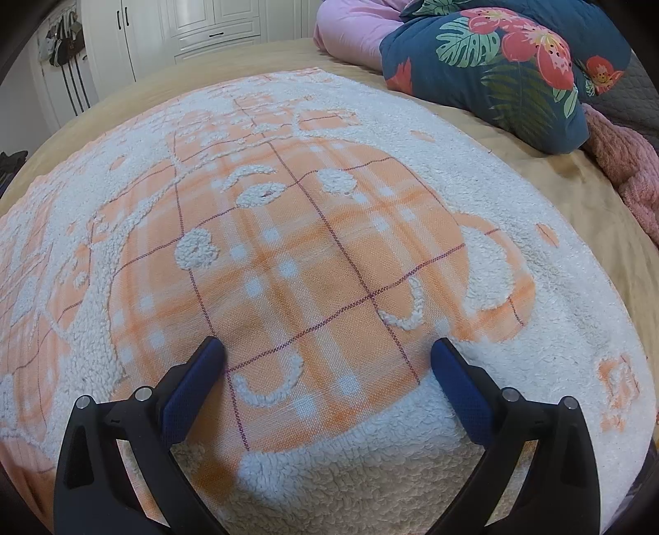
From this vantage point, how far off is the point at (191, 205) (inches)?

Depth: 5.3in.

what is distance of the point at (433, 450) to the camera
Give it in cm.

Around 6.9cm.

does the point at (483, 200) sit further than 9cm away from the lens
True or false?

True

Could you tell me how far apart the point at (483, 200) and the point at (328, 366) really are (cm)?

14.6cm or so.

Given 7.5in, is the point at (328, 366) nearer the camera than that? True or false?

True

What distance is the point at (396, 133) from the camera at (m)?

Maybe 0.188m.

